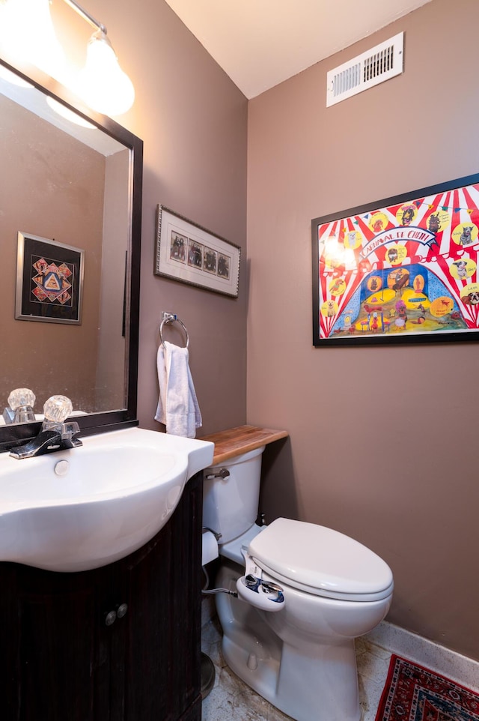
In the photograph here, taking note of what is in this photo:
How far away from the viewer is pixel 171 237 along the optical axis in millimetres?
1241

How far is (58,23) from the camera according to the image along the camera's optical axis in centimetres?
91

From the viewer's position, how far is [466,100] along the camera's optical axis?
3.78 ft

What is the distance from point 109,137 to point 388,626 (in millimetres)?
2046

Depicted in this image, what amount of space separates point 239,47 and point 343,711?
8.28ft

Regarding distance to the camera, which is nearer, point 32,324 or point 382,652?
point 32,324

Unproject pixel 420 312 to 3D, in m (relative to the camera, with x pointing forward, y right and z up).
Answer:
(1.22, 0.69, 0.18)

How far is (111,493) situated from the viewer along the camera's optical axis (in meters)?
0.52

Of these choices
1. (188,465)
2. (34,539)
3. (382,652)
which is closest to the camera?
(34,539)

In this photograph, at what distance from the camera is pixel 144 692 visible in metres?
0.71

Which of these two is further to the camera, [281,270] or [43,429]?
[281,270]

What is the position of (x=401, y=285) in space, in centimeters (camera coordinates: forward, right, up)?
(126, 64, 29)

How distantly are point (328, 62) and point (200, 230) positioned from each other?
1.00m

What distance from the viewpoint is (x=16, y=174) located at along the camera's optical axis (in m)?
0.82

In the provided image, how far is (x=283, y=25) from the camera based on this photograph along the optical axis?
4.42 feet

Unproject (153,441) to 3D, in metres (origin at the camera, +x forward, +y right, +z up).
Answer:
(0.90, -0.24, -0.23)

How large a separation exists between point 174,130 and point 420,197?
1.00m

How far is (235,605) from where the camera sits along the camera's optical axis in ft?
4.07

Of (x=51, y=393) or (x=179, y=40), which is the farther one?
(x=179, y=40)

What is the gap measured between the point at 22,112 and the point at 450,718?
2141 mm

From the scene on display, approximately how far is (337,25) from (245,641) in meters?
2.46

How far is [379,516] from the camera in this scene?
131 centimetres

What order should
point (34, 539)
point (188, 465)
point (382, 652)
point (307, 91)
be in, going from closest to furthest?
point (34, 539) < point (188, 465) < point (382, 652) < point (307, 91)
